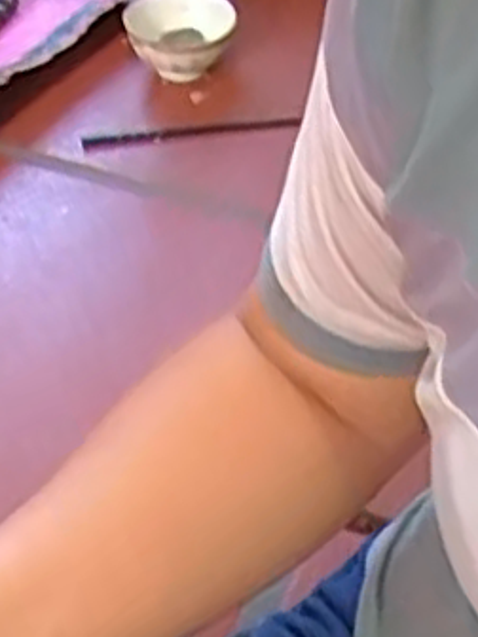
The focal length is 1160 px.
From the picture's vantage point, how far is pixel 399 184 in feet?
0.995

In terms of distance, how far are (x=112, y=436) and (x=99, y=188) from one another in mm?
597

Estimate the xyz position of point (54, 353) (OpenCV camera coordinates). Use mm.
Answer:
(-140, 27, 879)

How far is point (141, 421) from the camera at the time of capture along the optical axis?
16.34 inches

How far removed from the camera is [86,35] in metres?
1.096

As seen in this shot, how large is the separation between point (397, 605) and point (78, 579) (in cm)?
13.8

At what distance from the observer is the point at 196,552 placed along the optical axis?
0.398m

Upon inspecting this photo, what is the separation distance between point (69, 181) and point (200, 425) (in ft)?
2.014

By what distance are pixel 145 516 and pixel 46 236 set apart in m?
0.585

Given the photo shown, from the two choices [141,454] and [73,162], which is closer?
[141,454]

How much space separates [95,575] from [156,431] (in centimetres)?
5.4

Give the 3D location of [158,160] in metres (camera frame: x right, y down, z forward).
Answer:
(-0.070, -0.139, 1.011)

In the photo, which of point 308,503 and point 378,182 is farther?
point 308,503

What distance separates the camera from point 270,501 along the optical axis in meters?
0.410

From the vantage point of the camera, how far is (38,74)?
3.417 ft

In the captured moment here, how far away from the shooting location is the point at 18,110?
100.6cm

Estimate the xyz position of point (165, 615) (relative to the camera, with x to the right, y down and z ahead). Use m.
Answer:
(-0.025, 0.096, 0.394)

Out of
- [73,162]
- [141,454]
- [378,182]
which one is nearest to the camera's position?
[378,182]

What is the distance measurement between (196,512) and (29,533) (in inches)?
2.21

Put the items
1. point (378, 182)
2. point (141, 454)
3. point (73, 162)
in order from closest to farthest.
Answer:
point (378, 182) < point (141, 454) < point (73, 162)

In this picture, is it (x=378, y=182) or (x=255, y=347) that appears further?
(x=255, y=347)

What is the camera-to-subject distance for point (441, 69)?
0.922 ft

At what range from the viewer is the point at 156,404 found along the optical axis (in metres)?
0.420
